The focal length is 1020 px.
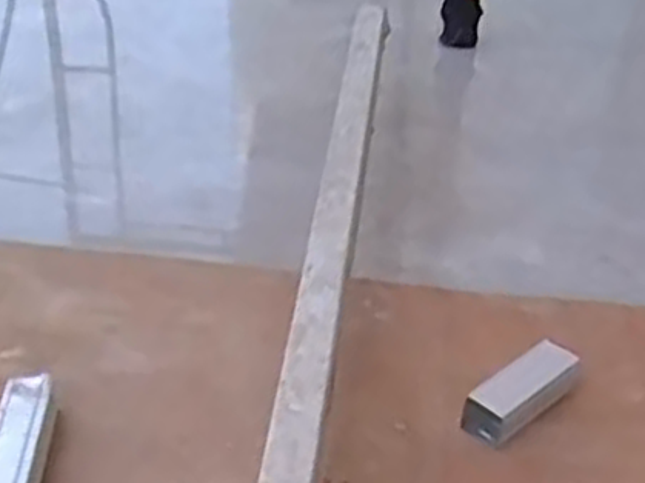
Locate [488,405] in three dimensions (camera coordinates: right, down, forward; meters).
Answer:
(0.132, 0.130, 0.812)

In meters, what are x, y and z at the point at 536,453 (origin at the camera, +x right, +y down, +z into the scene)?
(0.169, 0.167, 0.806)

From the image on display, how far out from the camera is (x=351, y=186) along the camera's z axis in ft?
3.083

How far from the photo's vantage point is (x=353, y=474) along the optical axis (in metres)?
0.786

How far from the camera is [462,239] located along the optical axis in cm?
113.7

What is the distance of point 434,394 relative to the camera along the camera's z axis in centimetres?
86.4

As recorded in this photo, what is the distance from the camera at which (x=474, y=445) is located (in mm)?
817

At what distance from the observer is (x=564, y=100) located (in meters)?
1.516

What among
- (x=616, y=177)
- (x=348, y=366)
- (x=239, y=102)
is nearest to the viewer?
(x=348, y=366)

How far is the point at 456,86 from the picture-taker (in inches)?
63.39

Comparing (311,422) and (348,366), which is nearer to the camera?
(311,422)

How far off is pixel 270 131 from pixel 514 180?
343 mm

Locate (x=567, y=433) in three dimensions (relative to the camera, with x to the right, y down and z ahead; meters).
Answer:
(0.199, 0.156, 0.828)

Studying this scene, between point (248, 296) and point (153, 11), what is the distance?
38.21 inches

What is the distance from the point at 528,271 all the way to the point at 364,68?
29.8 centimetres

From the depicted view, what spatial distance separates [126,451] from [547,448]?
1.084ft

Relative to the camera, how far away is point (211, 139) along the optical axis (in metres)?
1.318

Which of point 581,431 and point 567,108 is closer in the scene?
point 581,431

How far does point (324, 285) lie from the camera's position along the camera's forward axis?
830 millimetres

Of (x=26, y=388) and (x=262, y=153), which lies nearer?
(x=26, y=388)

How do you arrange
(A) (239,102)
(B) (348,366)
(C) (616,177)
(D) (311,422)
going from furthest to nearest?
(A) (239,102)
(C) (616,177)
(B) (348,366)
(D) (311,422)

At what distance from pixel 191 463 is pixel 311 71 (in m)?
0.803

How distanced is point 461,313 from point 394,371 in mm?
113
